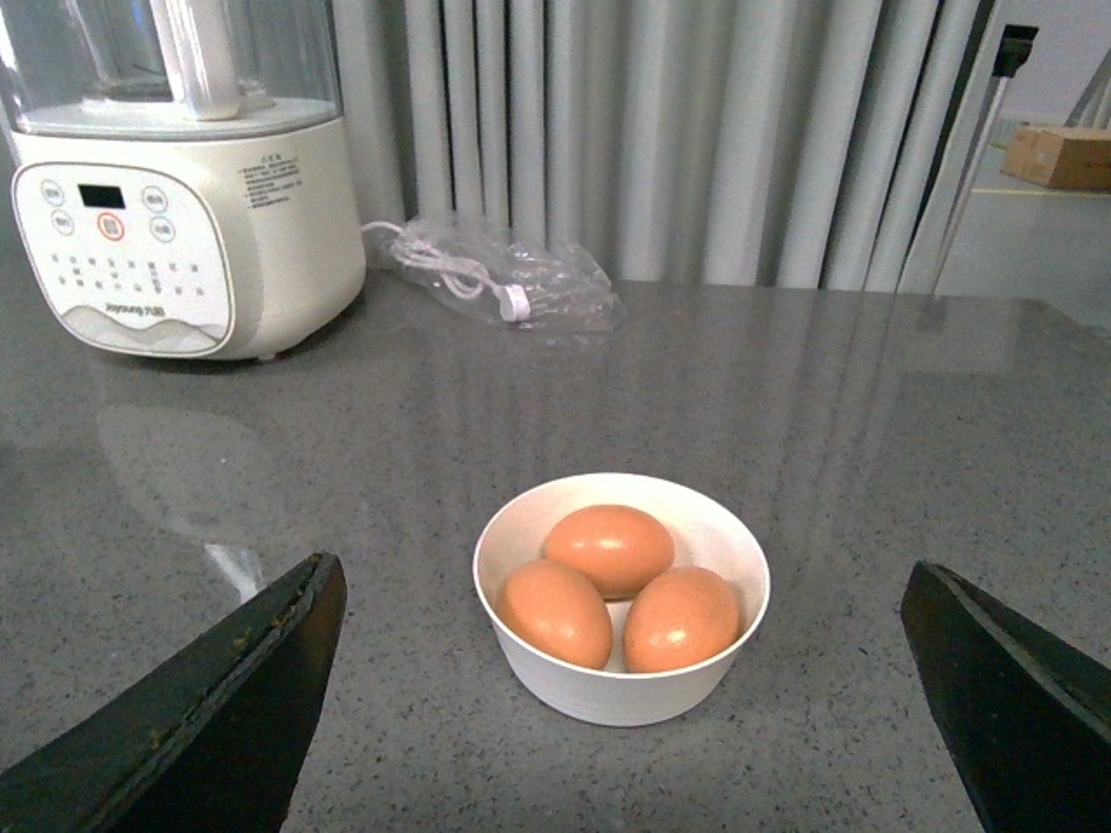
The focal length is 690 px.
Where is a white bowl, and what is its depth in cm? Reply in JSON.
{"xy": [611, 695], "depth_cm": 24.4}
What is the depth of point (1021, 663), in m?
0.08
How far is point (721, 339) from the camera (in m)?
0.59
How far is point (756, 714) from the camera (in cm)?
27.1
